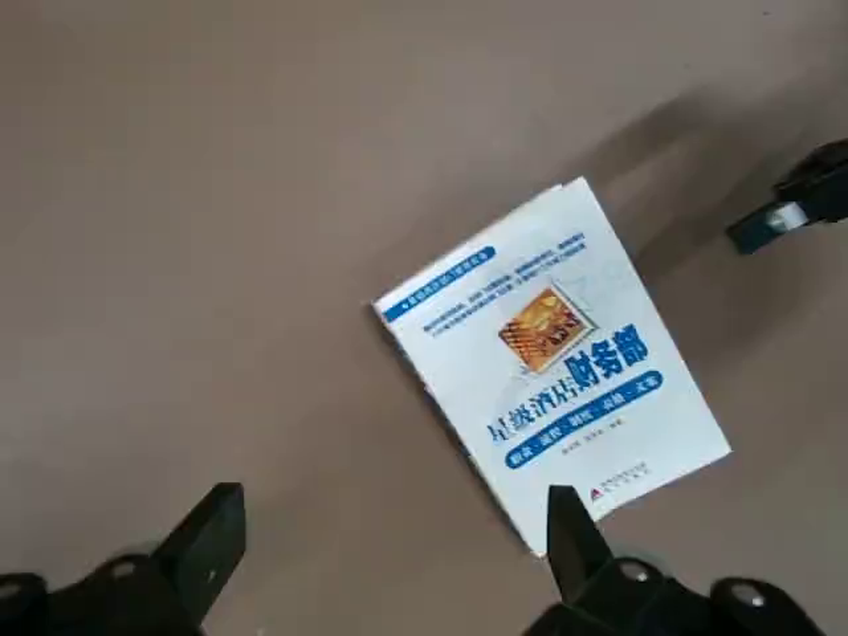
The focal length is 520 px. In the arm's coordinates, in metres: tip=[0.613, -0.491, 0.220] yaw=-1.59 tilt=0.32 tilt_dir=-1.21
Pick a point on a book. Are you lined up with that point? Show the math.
Book: pixel (537, 341)
Going straight down, the gripper lands at: (330, 392)
Offset right in the image ~ 0.146 m
Offset up in the image ~ 0.037 m
Image right, in the arm's axes = (cos(yaw), sin(yaw)) = (cos(-1.59), sin(-1.59)) = (-0.019, -1.000)
Image up, in the arm's axes = (-sin(yaw), cos(yaw)) = (1.000, -0.019)
Move = offset right * image right + offset up * image up = 0.146 * (-0.019, -1.000) + 0.037 * (1.000, -0.019) = (0.034, -0.147) m
New position = tip + move = (0.613, -0.491) + (0.034, -0.147) = (0.647, -0.638) m
Distance to move = sqrt(0.034**2 + (-0.147)**2) = 0.151 m
Lined up (within 0.02 m)? 0.151 >= 0.02, so no
